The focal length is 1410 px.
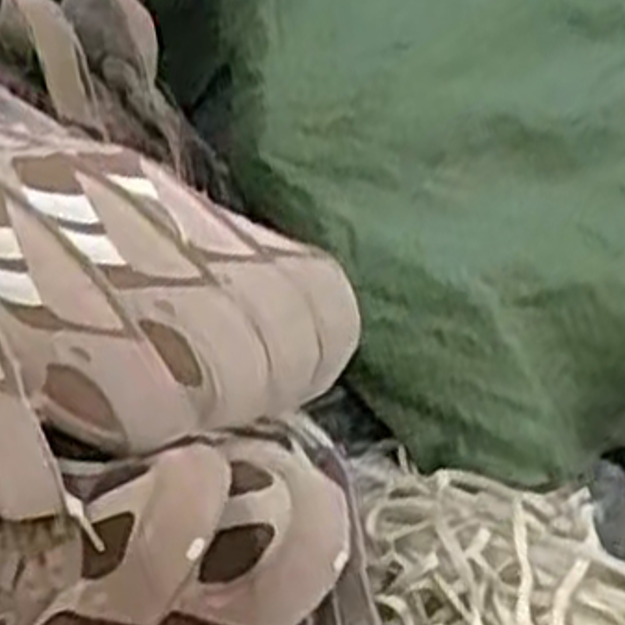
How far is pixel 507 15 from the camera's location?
1077 mm

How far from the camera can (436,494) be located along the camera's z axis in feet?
3.154

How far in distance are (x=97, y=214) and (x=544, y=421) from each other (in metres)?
0.388

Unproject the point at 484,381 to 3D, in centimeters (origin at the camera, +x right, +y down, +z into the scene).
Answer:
(11.9, 4.8, 98.6)

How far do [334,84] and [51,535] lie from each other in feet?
1.485

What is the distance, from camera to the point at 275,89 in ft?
3.365

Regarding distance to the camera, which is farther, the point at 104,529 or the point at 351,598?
the point at 351,598

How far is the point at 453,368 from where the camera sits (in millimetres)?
992

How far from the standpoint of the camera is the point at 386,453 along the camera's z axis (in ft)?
3.367

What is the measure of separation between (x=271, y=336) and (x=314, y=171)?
26.6cm

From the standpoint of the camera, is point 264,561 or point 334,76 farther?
point 334,76

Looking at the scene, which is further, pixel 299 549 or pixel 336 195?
pixel 336 195

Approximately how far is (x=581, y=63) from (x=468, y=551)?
398 millimetres

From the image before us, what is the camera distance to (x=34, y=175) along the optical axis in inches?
29.03

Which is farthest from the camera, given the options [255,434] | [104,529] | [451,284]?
[451,284]

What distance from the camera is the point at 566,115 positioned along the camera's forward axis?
1.049 metres

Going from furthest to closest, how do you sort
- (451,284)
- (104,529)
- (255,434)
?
(451,284) → (255,434) → (104,529)

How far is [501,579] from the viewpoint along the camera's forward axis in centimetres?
86.6

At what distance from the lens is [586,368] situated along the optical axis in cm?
105.0

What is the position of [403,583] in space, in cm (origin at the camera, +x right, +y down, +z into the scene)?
(5.6, 16.6, 86.9)

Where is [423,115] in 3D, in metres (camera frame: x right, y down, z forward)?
(0.081, -0.143, 1.034)

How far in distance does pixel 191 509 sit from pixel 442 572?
261 millimetres
